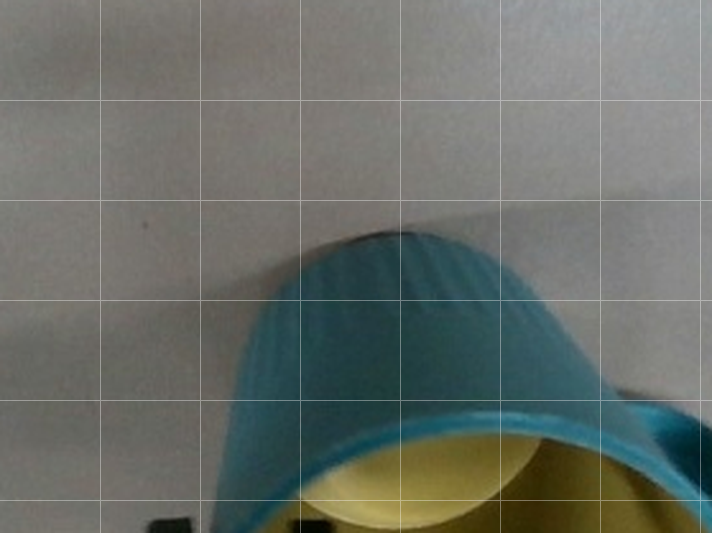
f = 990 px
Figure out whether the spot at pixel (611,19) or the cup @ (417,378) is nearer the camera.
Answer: The cup @ (417,378)
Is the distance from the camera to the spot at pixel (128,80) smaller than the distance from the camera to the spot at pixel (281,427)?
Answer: No
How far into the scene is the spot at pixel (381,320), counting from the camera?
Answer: 17.0 cm
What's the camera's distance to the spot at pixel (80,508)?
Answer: 23.6 cm
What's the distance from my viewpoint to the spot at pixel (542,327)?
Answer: 18.4 cm
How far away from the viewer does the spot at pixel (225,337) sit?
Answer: 22.3 cm
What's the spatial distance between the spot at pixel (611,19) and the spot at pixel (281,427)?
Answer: 11.1 cm
